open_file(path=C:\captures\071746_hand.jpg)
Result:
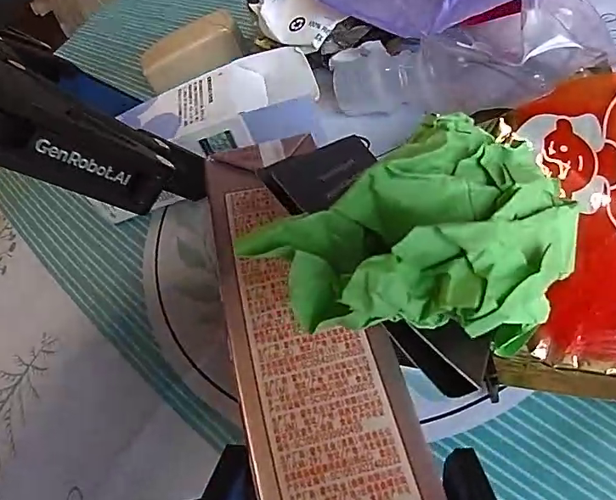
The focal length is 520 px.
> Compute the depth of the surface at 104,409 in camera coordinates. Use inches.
7.7
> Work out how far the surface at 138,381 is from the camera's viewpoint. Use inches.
7.8
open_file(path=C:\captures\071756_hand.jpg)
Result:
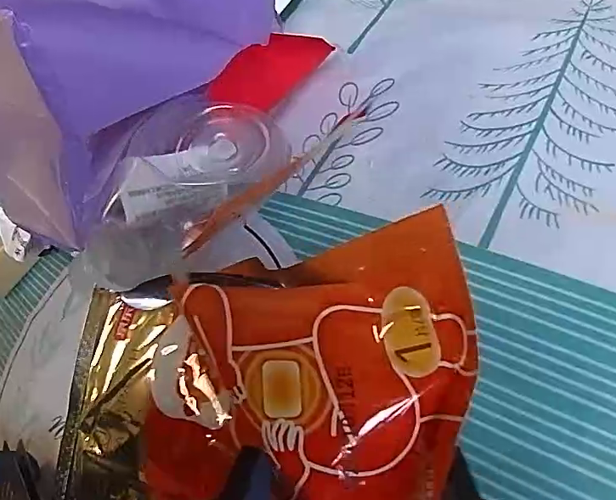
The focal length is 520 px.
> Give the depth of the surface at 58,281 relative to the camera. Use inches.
11.0
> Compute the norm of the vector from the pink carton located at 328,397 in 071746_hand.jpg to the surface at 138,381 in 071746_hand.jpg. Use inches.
4.5
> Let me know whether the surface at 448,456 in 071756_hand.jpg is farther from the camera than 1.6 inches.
Yes.
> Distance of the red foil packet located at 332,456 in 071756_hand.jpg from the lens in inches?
4.0
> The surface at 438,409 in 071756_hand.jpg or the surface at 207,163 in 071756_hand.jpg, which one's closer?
surface at 438,409 in 071756_hand.jpg
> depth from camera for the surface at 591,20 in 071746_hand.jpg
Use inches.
6.9
